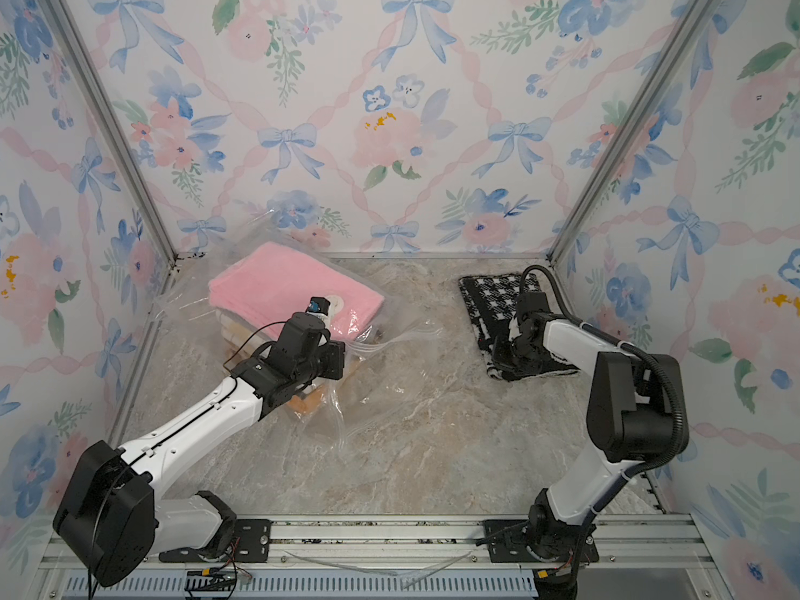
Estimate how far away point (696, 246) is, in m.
0.78
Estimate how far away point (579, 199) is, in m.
1.11
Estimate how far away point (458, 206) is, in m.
1.15
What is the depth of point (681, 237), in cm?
81.4
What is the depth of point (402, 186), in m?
1.09
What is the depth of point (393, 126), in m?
0.96
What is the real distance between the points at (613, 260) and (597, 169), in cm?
23.6
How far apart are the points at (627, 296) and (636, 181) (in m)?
0.27
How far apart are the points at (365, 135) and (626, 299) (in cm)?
74.7
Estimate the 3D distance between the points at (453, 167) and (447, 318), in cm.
39.9
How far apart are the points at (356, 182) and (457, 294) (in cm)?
42.3
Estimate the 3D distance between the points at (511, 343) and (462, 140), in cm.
50.9
